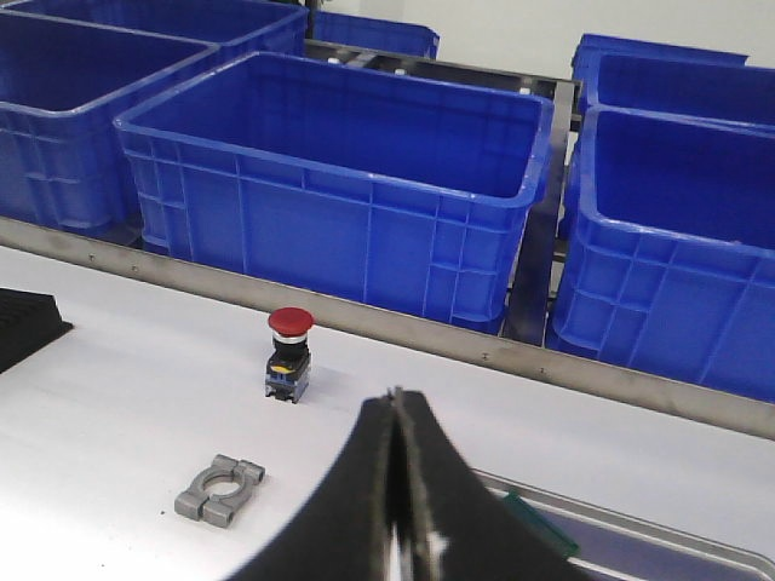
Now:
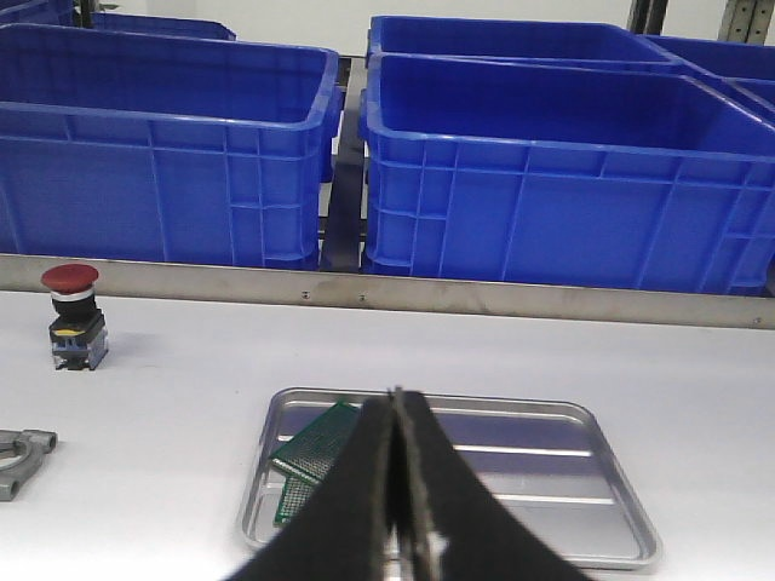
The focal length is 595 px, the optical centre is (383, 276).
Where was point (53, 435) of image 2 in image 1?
[263, 469]
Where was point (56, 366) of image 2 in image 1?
[266, 393]
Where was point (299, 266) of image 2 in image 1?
[484, 329]
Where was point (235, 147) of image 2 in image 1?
[446, 213]
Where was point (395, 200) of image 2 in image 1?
[595, 283]
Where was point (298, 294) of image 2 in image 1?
[478, 354]
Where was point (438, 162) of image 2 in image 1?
[651, 256]
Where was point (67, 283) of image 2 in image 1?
[287, 328]
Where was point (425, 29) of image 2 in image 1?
[647, 69]
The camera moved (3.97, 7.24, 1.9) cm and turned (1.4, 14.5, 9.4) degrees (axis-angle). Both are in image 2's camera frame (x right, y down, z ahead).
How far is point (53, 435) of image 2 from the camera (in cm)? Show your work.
Same point in image 1: (263, 469)
Lens distortion: small
Without the rotation = (263, 469) rotated by (-1.4, -14.5, -9.4) degrees = (132, 534)
Shift in y = 534 - 435 = 99 px
Pixels from centre = 534 - 276 = 258 px
Depth = (focal length * move down - pixels from centre * move ahead) / shift = (595 * 7.24 - 258 * 1.9) / 99 = (4307.8 - 490.2) / 99 = 3817.6 / 99 = 38.6 cm
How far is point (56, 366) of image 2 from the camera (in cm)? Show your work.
Same point in image 1: (266, 393)
Lens distortion: small
Without the rotation = (266, 393) rotated by (-1.4, -14.5, -9.4) degrees = (122, 451)
Shift in y = 451 - 366 = 85 px
Pixels from centre = 451 - 276 = 175 px
Depth = (focal length * move down - pixels from centre * move ahead) / shift = (595 * 7.24 - 175 * 1.9) / 85 = (4307.8 - 332.5) / 85 = 3975.3 / 85 = 46.8 cm
